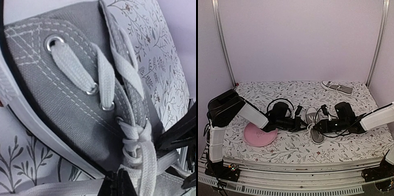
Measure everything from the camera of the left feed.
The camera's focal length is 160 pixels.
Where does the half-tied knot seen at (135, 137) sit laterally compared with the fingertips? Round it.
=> Best guess: 0.01 metres to the right.
